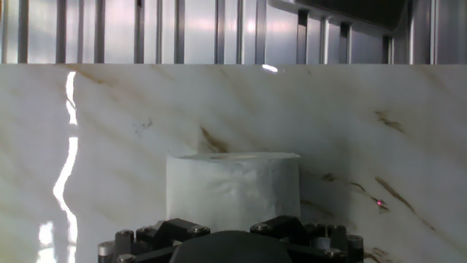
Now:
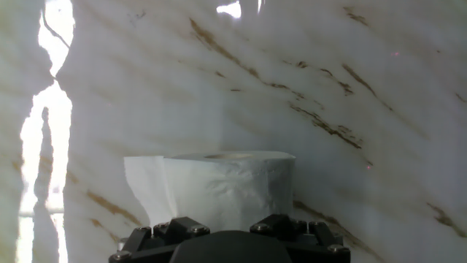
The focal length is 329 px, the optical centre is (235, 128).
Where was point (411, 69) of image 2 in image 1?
[456, 181]
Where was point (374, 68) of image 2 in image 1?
[413, 181]
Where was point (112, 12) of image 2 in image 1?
[116, 121]
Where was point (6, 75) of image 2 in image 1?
[1, 192]
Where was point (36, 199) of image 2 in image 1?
out of view
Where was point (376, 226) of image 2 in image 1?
out of view
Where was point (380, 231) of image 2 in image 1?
out of view
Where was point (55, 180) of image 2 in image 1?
out of view
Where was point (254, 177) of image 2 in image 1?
moved
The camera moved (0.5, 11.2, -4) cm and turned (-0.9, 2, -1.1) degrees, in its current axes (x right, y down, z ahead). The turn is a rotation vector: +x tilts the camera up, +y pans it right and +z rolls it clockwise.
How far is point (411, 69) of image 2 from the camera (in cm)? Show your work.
Same point in image 1: (456, 181)
Lens distortion: small
With the camera's turn undone = (456, 181) rotated by (0.9, -2, 1.1) degrees = (438, 179)
Parallax in y = 179 - 69 = 110 px
Pixels from centre = 179 - 128 = 51 px
Depth = (focal length * move down - pixels from centre * move ahead) / parallax = (329 * 11.2 - 51 * (-4)) / 110 = (3684.8 - (-204)) / 110 = 3888.8 / 110 = 35.4 cm
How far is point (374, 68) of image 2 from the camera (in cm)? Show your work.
Same point in image 1: (413, 181)
Lens distortion: small
With the camera's turn undone = (413, 181) rotated by (0.9, -2, 1.1) degrees = (397, 178)
Parallax in y = 178 - 68 = 110 px
Pixels from centre = 178 - 128 = 50 px
Depth = (focal length * move down - pixels from centre * move ahead) / parallax = (329 * 11.2 - 50 * (-4)) / 110 = (3684.8 - (-200)) / 110 = 3884.8 / 110 = 35.3 cm
